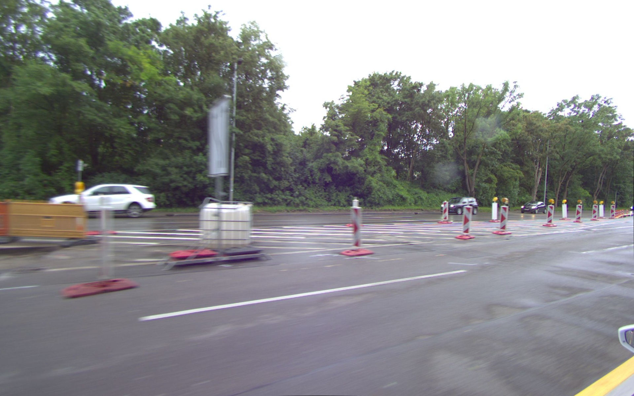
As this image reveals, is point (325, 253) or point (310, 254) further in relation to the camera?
point (325, 253)

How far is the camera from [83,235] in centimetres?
907

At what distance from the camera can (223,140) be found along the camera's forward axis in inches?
271

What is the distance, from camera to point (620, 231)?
16592 millimetres

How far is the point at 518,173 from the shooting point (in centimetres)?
4250

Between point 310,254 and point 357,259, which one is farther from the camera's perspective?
point 357,259

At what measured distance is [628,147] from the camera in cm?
5504

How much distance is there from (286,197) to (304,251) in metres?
18.1

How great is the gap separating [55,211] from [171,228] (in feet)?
11.6

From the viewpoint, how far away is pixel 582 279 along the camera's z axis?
6361 millimetres

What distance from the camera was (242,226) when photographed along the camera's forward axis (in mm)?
7625

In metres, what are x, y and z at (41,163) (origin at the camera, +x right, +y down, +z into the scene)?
(-17.85, -2.29, 20.88)

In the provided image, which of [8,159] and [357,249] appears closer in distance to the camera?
[357,249]

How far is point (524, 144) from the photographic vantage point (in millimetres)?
48700

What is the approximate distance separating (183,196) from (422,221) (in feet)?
52.3

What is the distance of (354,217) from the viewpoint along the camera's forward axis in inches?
344

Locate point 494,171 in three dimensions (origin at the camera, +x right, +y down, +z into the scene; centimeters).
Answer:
(2308, -367, 4281)

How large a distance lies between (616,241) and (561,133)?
5003cm

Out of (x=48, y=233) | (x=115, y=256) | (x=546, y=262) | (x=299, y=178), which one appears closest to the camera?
(x=115, y=256)

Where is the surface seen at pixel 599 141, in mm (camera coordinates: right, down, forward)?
(45449, -9140, 52800)

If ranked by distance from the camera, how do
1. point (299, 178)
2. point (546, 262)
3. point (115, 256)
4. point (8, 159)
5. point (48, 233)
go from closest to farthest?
point (115, 256) < point (546, 262) < point (48, 233) < point (8, 159) < point (299, 178)

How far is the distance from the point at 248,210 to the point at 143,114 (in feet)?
54.8

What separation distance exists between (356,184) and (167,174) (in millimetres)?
16548
